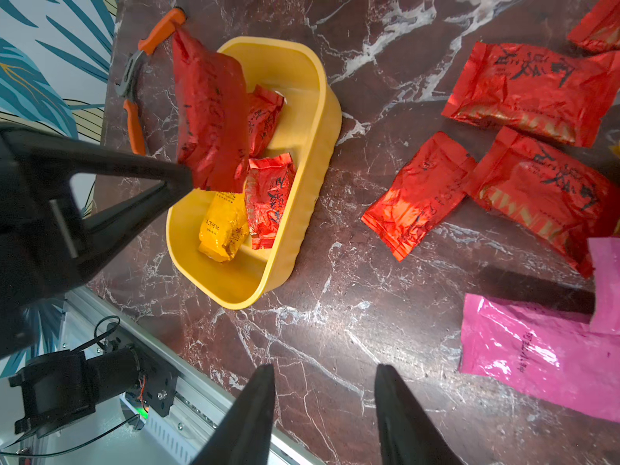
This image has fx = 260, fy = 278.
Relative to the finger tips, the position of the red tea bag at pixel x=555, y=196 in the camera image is higher.
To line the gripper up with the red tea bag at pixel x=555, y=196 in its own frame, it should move 15.7 centimeters to the right and 2.7 centimeters up.
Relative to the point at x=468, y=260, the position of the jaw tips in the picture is lower.
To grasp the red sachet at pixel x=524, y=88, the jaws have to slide right.
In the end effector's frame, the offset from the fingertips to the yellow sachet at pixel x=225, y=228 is 11.4 centimeters to the left, 4.6 centimeters down and 20.5 centimeters forward.
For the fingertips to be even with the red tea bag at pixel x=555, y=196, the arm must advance 10.7 centimeters.
